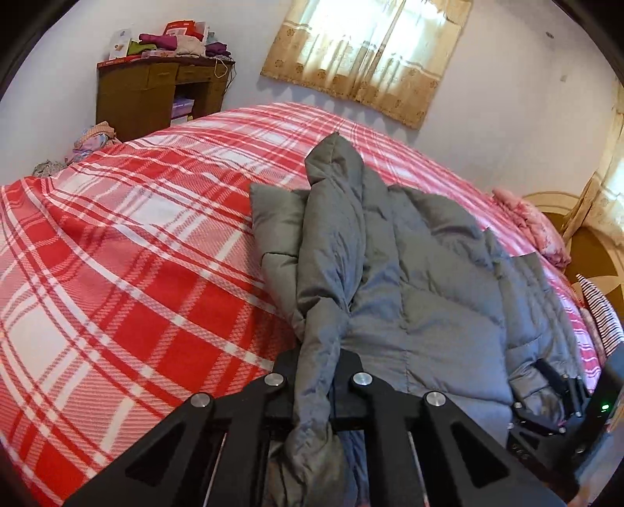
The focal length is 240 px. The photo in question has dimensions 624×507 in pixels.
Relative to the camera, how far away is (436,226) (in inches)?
8.92

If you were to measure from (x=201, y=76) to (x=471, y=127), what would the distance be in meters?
2.384

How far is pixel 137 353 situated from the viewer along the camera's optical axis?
0.110m

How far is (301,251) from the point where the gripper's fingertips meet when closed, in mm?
45

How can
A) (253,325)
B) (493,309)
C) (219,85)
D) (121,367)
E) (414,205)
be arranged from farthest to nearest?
(219,85) > (414,205) > (493,309) > (253,325) > (121,367)

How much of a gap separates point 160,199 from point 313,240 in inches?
6.82

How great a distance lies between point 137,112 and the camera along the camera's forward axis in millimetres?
909

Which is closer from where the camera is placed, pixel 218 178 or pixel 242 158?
pixel 218 178

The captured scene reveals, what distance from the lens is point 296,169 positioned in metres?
0.354

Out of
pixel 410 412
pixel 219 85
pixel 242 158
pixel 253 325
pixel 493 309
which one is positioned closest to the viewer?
pixel 410 412

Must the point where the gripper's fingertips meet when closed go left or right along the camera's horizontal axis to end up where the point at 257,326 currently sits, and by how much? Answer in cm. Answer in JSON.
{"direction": "left", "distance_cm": 3.7}

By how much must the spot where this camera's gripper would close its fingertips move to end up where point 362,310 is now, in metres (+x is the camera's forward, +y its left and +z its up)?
(0.013, -0.030, 0.009)

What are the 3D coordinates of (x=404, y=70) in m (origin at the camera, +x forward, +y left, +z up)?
(1.397, -0.765, 1.661)

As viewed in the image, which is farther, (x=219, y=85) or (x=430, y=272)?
(x=219, y=85)

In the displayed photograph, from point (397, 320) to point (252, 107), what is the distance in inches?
33.21

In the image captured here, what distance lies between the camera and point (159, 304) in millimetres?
137

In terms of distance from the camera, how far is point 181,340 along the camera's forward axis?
0.422 feet

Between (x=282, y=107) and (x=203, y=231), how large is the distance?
2.882 feet

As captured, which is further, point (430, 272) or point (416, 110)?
point (416, 110)

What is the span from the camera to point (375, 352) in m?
0.131

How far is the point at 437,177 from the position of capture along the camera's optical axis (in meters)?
0.744

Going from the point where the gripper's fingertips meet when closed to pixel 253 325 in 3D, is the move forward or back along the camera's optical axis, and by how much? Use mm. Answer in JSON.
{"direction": "forward", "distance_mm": 24}

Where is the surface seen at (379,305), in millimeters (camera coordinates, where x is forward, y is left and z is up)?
(149, -42, -23)

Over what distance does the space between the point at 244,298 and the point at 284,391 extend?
0.098 metres

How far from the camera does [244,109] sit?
2.028 feet

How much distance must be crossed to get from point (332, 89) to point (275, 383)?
86.84 inches

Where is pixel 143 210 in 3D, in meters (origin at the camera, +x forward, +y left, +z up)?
(0.181, 0.160, 0.055)
